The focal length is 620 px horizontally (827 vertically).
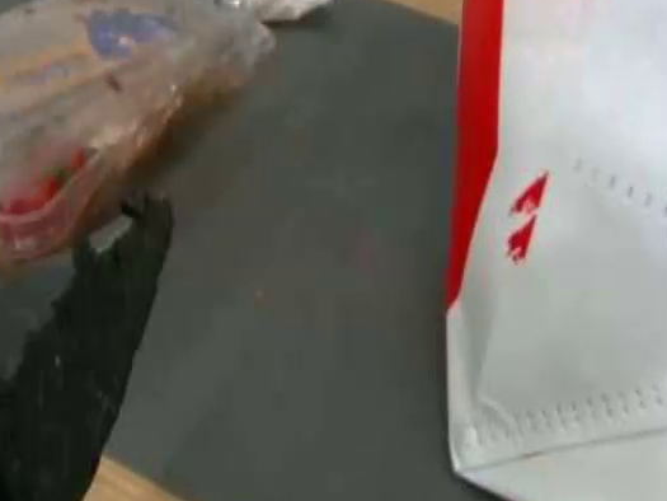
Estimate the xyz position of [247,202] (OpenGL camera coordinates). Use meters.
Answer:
(-0.041, 0.018, -0.303)

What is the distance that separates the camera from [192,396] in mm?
227

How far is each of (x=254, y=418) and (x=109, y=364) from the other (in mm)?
128

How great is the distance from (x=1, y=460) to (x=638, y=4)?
0.503ft

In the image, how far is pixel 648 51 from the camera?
15.2cm

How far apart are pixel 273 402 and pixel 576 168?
0.405 feet

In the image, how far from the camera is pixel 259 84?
1.253 ft

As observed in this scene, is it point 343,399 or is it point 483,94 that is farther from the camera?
point 343,399

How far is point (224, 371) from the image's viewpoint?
235 mm

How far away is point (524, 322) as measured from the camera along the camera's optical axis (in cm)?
19.2

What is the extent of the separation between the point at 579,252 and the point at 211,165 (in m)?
0.20

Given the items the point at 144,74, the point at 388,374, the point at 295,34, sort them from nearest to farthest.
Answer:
the point at 388,374
the point at 144,74
the point at 295,34

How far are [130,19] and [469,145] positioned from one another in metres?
0.20

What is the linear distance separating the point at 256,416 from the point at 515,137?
0.12 meters

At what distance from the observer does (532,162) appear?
17.9 cm

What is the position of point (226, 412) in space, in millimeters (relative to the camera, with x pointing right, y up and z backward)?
(-37, -43, -224)

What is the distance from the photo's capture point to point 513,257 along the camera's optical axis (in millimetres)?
190

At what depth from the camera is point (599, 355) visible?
18.1cm

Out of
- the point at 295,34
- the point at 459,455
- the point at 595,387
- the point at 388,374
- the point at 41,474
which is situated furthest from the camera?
the point at 295,34

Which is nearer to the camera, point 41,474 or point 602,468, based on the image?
point 41,474

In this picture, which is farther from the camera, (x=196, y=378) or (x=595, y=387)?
(x=196, y=378)

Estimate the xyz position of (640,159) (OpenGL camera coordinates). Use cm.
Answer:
(8.3, 1.8, -16.0)

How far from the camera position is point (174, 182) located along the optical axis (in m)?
0.30
